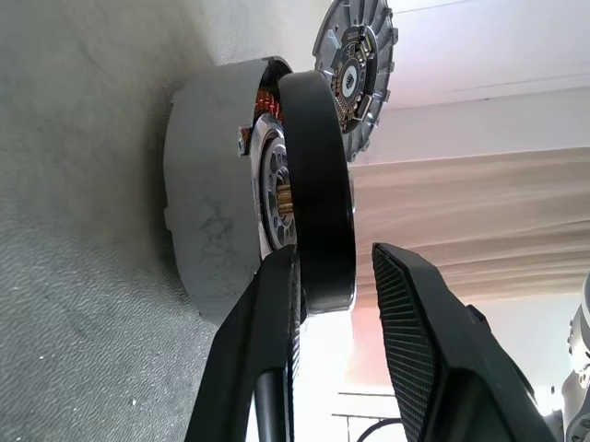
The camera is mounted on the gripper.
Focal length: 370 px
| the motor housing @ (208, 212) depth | 4 inches |
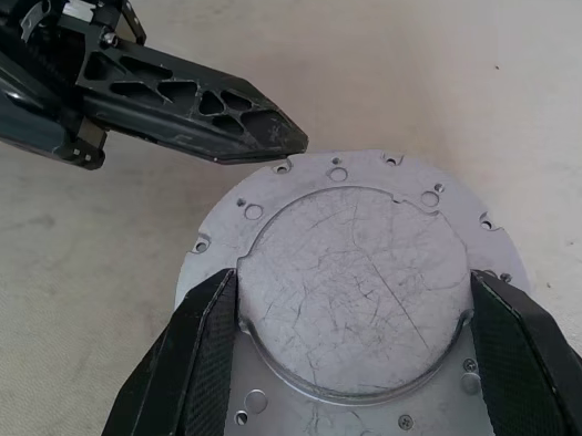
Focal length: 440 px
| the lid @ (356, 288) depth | 4 inches |
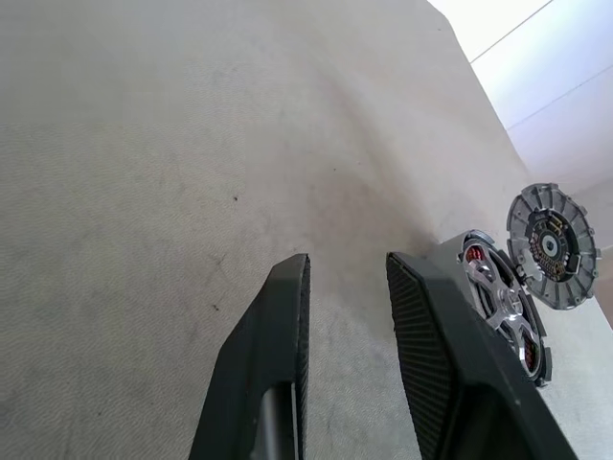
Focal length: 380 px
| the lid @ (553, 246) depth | 9 inches |
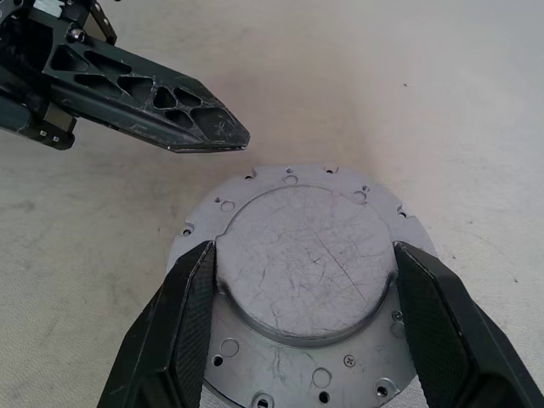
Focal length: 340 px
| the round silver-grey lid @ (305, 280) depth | 4 inches |
